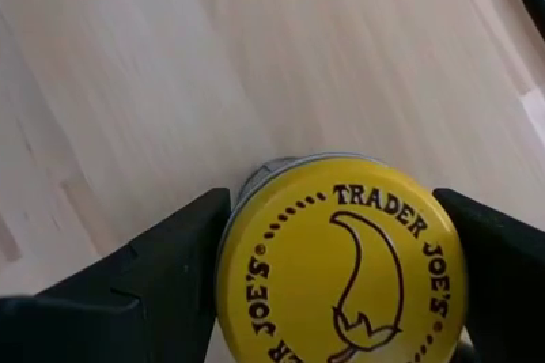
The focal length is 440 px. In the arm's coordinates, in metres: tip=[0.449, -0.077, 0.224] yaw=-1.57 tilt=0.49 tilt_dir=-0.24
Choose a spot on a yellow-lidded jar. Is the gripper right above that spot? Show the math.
Yellow-lidded jar: at (343, 265)
Where the gripper would land: (335, 206)
Gap right in the picture ≈ -0.005 m
Gap up in the picture ≈ -0.009 m
Picture right, in the arm's axes = (cos(yaw), sin(yaw)) = (cos(-1.57), sin(-1.57)) = (0.001, -1.000)
Picture up, in the arm's axes = (-sin(yaw), cos(yaw)) = (1.000, 0.001)
Move = gap right × picture right + gap up × picture up = -0.005 × (0.001, -1.000) + (-0.009) × (1.000, 0.001) = (-0.009, 0.005) m
New position = tip + move = (0.449, -0.077) + (-0.009, 0.005) = (0.440, -0.072) m
Distance to move = √((-0.009)² + 0.005²) = 0.010 m
Lined up (within 0.02 m)? 0.010 < 0.02, so yes
